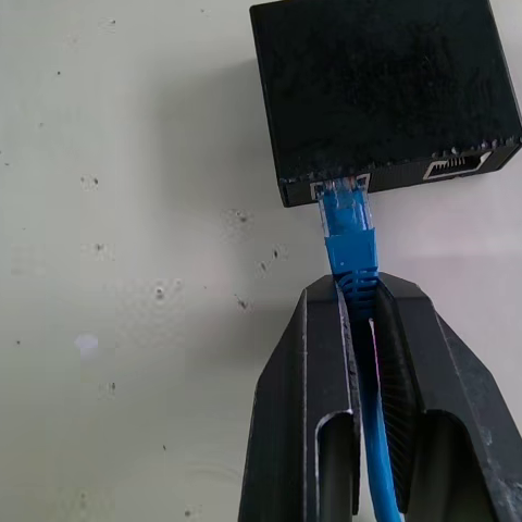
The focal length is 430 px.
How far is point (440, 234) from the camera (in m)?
0.107
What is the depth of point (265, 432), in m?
0.060
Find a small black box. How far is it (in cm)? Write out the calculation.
Pixel: (390, 92)
Edges: (267, 106), (506, 65)
Span in pixels = √((506 - 267)² + (106 - 65)²) = 242 px
Physical span ≈ 5.3 cm
Depth = focal length · physical span / span in pixels = 430 · 5.3 / 242 = 9.4 cm
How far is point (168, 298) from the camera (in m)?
0.109
